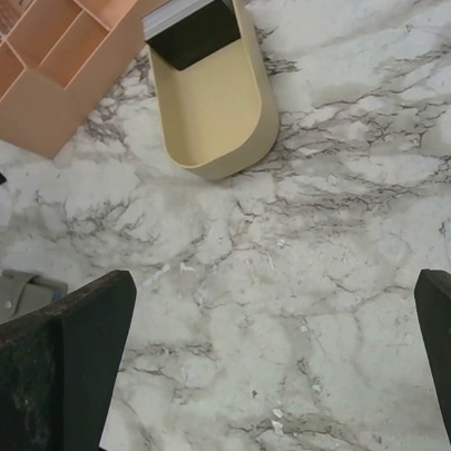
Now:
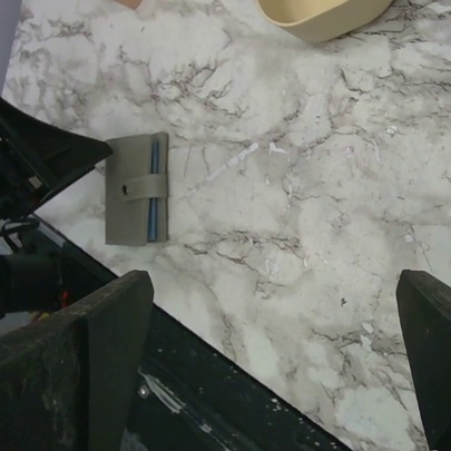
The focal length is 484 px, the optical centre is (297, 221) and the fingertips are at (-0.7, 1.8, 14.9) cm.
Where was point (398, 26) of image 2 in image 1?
[278, 165]
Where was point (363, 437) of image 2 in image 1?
out of view
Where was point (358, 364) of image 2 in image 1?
[272, 450]
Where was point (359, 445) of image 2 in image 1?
out of view
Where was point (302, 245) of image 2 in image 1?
[214, 348]
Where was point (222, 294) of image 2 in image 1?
[140, 408]
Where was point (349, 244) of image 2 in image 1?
[254, 341]
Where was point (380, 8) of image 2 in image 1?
[263, 152]
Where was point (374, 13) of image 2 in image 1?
[259, 156]
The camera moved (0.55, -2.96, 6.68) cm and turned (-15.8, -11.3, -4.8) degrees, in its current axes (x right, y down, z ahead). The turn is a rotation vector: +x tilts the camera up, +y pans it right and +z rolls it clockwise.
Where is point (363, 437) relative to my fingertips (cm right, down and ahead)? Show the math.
Same point in image 1: out of view, so can't triangulate
Depth ≈ 32.8 cm
Right of the camera = (x − centre x) × depth ÷ focal length = (363 − 297) × 32.8 ÷ 484 = 4.5 cm
Down from the camera = (y − centre y) × depth ÷ focal length = (437 − 221) × 32.8 ÷ 484 = 14.6 cm
From the fingertips = (right, down, depth) − fingertips = (4.5, 14.6, 32.8) − (-0.7, 1.8, 14.9) = (5.2, 12.8, 17.9) cm
Between the fingers? no
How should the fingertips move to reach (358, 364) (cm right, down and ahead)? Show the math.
Same point in image 1: (272, 450)
Lens distortion: small
Without the rotation = (272, 450) rotated by (15.8, 11.3, 4.8) degrees = (354, 304)
Disparity in y = 304 − 364 = -60 px
Pixels from centre = 304 − 221 = 83 px
Depth = (focal length × move down − pixels from centre × move ahead) ÷ disparity = (484 × (-2.96) − 83 × 6.68) ÷ (-60) = (-1432.64 − 554.44) ÷ (-60) = -1987.08 ÷ (-60) = 33.1 cm
Right of the camera = (x − centre x) × depth ÷ focal length = (358 − 297) × 33.1 ÷ 484 = 4.2 cm
Down from the camera = (y − centre y) × depth ÷ focal length = (364 − 221) × 33.1 ÷ 484 = 9.8 cm
From the fingertips = (right, down, depth) − fingertips = (4.2, 9.8, 33.1) − (-0.7, 1.8, 14.9) = (4.9, 8.0, 18.2) cm
Between the fingers? no
